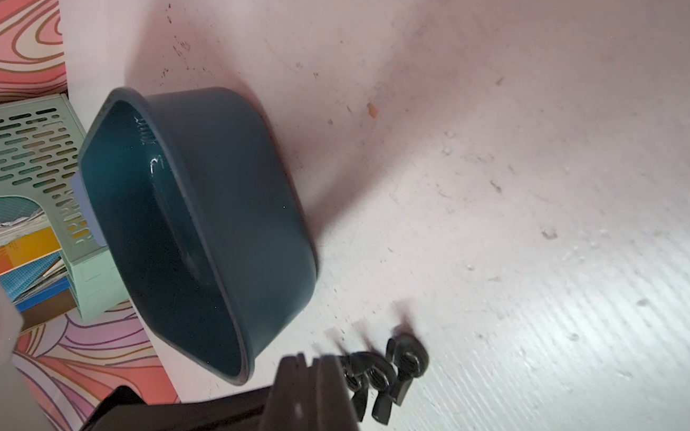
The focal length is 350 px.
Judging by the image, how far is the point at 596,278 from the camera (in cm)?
12.6

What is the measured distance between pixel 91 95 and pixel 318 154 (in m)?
0.422

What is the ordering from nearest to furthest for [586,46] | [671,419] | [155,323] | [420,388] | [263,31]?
1. [586,46]
2. [671,419]
3. [263,31]
4. [420,388]
5. [155,323]

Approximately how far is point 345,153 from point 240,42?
0.090 metres

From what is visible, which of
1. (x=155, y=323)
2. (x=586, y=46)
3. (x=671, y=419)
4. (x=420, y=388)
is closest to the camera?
(x=586, y=46)

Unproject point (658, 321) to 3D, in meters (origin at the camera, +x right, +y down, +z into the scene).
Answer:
(0.094, 0.029, 0.119)

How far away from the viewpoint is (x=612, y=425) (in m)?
0.144

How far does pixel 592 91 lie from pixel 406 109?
6.1 centimetres

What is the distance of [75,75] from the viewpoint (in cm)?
45.1

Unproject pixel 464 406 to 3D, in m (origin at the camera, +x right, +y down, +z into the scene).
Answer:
(0.058, 0.087, 0.192)

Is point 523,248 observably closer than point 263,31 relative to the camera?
Yes

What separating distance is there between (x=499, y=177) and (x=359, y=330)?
5.19 inches

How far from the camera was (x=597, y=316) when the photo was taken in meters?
0.130

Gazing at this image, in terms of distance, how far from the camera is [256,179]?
18.6 cm

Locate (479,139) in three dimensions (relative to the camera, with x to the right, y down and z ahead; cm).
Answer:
(4.8, -2.6, 13.0)

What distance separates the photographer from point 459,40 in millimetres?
120

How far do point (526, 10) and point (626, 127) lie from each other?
0.042m

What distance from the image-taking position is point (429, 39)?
0.126 m

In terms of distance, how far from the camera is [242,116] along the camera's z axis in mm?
190

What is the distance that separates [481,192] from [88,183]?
353mm

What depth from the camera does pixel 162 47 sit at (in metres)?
0.258

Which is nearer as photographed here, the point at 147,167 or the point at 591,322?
the point at 591,322

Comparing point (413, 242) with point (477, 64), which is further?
point (413, 242)
